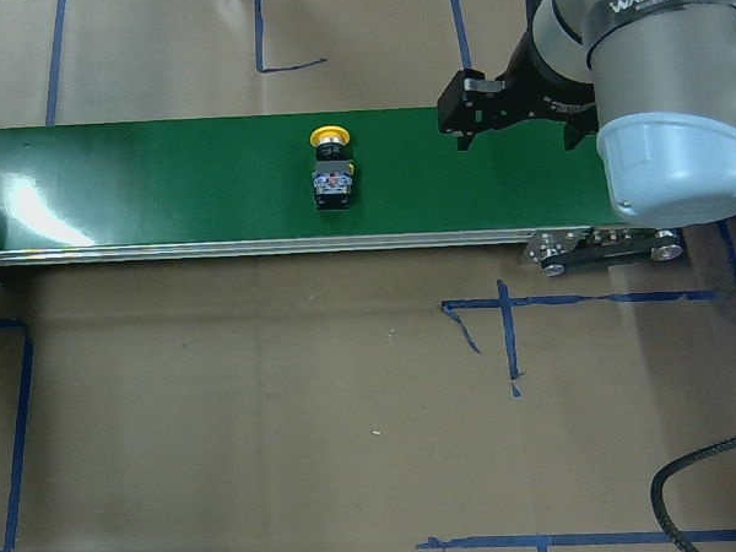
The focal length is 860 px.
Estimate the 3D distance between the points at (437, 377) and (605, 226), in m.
0.218
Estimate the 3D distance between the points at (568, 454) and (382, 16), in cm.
56.6
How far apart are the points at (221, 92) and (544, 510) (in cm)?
57.9
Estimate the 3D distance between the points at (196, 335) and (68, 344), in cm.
13.4
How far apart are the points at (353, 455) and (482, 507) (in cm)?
12.6
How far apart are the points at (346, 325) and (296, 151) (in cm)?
18.7
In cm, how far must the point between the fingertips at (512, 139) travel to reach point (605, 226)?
16.1
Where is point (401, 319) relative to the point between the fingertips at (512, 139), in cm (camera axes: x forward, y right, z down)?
12.6, -7.3, 15.6
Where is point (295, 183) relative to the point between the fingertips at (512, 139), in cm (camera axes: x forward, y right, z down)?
12.4, -18.2, 1.8
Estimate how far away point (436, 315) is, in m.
0.874
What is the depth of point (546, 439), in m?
0.814
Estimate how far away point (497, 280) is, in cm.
88.3
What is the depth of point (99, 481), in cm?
82.2
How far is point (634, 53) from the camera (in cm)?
44.3
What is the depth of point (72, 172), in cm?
89.1
